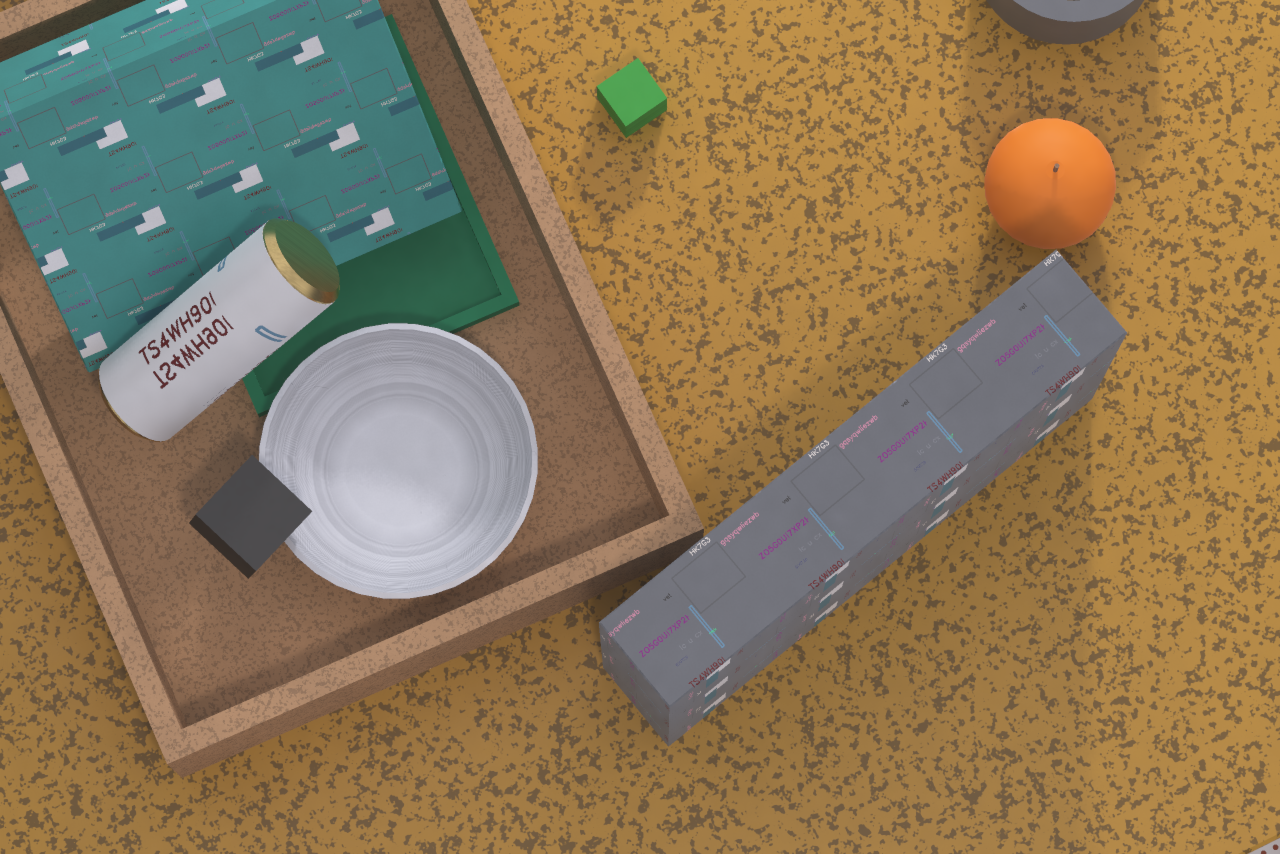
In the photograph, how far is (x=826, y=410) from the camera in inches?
96.54

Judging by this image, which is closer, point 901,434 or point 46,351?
point 901,434

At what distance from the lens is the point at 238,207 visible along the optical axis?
93.86 inches

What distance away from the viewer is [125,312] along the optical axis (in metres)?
2.40

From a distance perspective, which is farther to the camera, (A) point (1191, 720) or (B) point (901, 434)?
(A) point (1191, 720)

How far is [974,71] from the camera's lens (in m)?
2.48

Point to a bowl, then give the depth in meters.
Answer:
(402, 459), 2.441 meters

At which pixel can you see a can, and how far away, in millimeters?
[219, 330], 2341 millimeters

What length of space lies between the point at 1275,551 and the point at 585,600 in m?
0.37

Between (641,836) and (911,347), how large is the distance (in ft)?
0.98

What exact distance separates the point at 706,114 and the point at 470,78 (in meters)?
0.14

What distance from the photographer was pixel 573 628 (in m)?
2.43

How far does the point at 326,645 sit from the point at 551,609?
0.401ft

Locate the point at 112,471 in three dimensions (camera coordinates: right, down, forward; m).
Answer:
(-0.281, 0.024, 2.445)

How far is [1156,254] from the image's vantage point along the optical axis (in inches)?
97.08

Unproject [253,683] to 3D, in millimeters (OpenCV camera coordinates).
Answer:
(-204, 135, 2425)

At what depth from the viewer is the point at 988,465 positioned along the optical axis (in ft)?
7.71

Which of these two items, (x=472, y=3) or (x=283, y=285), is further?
(x=472, y=3)

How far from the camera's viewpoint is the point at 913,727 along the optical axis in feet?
7.95
